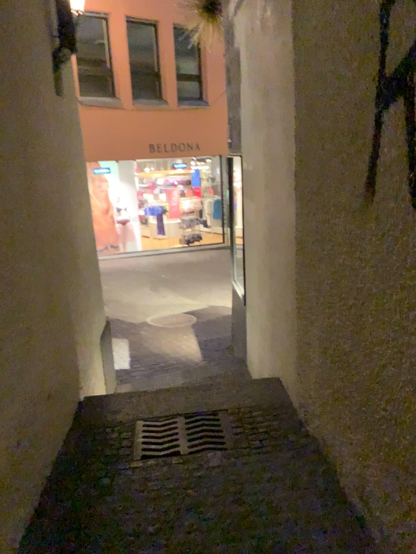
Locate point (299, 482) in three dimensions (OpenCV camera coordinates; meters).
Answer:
(0.40, 0.93, 2.02)

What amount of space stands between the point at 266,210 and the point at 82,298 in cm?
137

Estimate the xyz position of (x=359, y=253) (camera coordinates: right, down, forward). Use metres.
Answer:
(0.52, -0.06, 1.57)

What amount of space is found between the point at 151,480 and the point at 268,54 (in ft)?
7.67

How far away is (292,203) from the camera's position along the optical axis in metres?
2.57

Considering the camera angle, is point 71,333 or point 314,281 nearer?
point 314,281

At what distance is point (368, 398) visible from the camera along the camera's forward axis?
1.59 m

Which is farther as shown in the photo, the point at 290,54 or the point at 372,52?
the point at 290,54

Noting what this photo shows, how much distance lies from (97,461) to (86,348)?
990 mm

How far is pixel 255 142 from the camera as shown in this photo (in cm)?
359

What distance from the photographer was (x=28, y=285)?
2029 mm

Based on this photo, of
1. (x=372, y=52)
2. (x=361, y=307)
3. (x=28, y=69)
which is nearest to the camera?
(x=372, y=52)

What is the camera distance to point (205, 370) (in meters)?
4.59

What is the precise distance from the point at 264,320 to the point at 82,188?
1656 mm

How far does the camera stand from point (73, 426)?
2570 millimetres

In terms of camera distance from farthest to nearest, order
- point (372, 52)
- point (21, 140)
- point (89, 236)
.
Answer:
point (89, 236) → point (21, 140) → point (372, 52)

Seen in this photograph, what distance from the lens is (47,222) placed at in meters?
2.38

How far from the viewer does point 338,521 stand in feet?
5.82

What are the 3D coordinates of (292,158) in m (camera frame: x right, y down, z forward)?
(0.45, -0.59, 2.41)

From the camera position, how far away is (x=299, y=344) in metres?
2.56

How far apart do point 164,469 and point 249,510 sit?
47 cm

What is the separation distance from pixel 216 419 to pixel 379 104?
1879mm

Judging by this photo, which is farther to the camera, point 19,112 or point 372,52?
point 19,112
